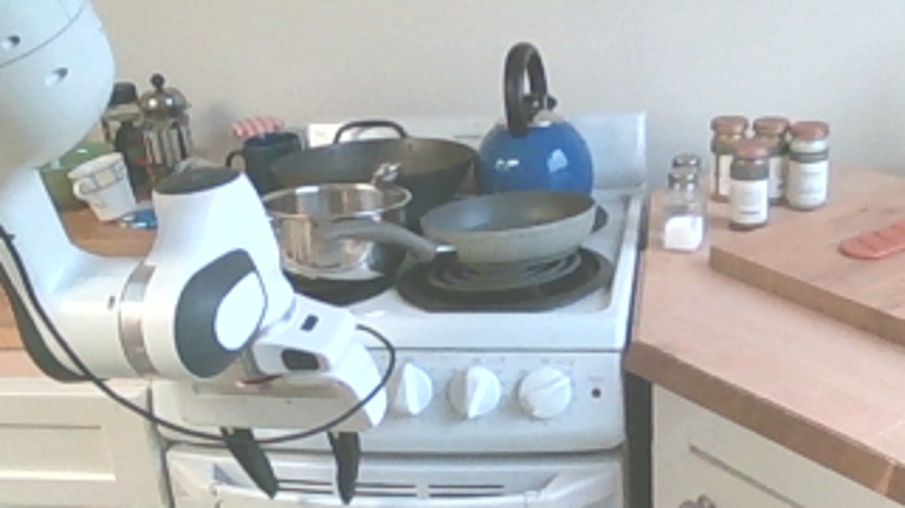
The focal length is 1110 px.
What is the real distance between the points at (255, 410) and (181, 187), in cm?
23.6
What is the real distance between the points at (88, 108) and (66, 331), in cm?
21.3
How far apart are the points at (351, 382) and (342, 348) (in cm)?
3.0
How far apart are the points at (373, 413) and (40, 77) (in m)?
0.42
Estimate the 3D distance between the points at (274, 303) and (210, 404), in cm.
14.9
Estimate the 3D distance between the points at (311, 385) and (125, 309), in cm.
19.9
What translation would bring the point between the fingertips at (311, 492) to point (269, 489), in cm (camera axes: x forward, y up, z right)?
0.1, 0.3, -4.1
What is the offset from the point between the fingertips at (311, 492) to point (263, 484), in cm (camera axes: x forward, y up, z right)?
-0.3, 0.9, -4.6
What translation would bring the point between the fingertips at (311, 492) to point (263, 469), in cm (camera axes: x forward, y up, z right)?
-0.9, 2.3, -4.4
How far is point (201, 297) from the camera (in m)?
0.81
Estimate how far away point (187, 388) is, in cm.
100.4
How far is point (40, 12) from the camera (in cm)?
63.7
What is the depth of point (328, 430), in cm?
99.5
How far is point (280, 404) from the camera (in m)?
0.98
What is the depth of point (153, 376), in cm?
83.7
